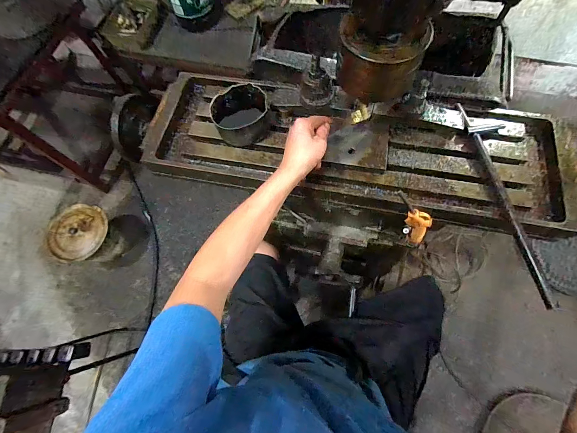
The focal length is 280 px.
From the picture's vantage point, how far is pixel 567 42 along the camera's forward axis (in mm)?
1372

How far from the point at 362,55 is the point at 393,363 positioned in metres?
0.544

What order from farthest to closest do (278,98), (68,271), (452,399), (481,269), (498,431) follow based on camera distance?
1. (68,271)
2. (481,269)
3. (452,399)
4. (498,431)
5. (278,98)

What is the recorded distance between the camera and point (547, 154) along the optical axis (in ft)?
1.746

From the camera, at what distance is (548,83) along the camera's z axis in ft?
5.152

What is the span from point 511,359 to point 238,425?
147.3cm

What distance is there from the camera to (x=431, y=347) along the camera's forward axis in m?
0.596

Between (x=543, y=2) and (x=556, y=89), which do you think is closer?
(x=543, y=2)

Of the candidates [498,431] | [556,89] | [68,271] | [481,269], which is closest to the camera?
[498,431]

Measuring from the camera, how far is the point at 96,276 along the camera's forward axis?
1.359 m

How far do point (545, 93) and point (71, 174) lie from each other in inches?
106.41

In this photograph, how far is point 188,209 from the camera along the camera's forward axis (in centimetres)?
150.5

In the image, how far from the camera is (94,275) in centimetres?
136.7

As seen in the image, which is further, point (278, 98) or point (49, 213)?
point (49, 213)

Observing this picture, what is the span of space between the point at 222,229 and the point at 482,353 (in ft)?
4.432

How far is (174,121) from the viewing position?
0.593m

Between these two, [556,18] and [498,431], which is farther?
[556,18]

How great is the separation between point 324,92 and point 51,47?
1286 mm

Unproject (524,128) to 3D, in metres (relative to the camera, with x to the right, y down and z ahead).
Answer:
(0.451, -0.169, 0.534)

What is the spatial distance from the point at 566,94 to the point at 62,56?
124.08 inches

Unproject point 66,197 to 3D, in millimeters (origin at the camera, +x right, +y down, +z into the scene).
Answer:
(-1213, -105, 1521)

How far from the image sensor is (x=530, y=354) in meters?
1.184

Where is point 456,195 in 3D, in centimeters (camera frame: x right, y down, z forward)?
(30.2, -3.8, 50.1)
